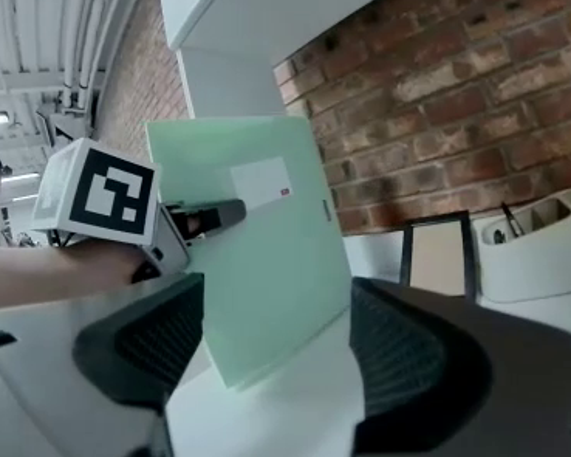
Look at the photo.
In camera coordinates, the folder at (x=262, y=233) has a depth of 0.287 meters.
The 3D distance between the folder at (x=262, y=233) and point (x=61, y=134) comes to 3.302 meters.
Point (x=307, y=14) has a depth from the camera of 0.292 meters.
